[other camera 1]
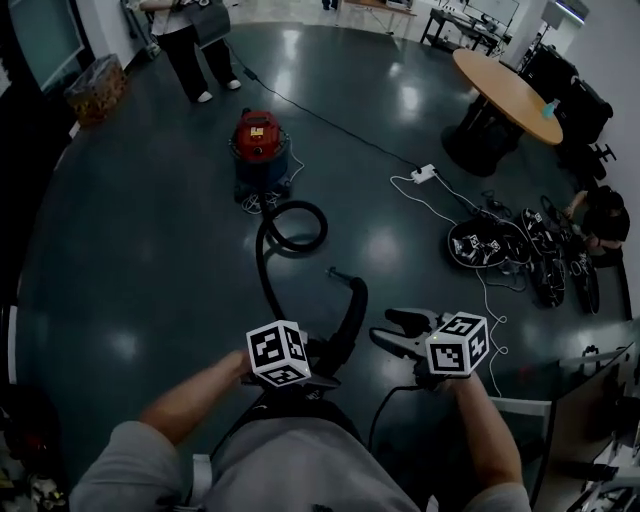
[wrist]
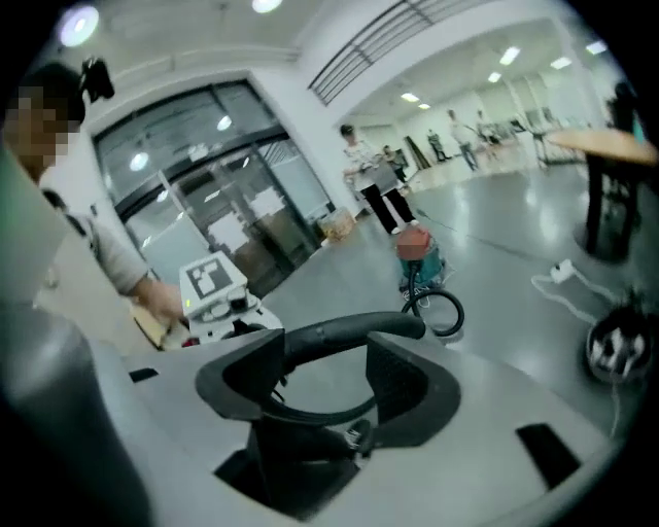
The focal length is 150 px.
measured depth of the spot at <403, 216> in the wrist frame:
199 cm
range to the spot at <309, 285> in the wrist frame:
220 cm
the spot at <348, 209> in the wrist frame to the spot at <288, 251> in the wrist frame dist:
166 cm
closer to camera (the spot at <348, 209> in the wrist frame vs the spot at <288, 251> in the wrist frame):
The spot at <288, 251> in the wrist frame
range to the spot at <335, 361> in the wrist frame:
102 cm
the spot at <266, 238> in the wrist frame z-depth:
264 cm
